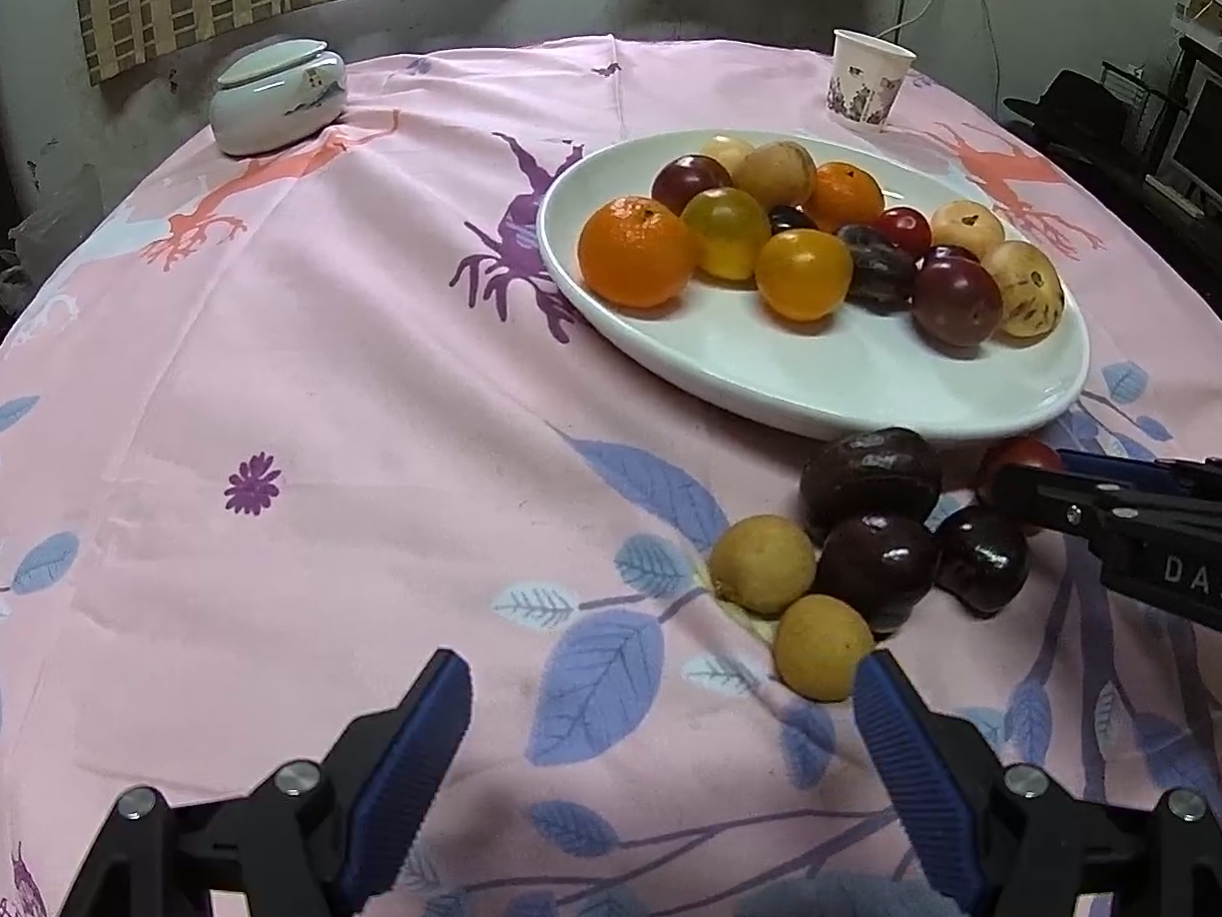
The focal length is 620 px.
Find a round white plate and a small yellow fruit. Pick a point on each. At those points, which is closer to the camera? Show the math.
Round white plate: pixel (862, 371), depth ≈ 23.1 cm
Small yellow fruit: pixel (823, 641), depth ≈ 14.3 cm
Depths: 14.3 < 23.1
Closer: small yellow fruit
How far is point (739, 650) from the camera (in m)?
0.157
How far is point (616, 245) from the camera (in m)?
0.215
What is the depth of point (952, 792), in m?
0.073
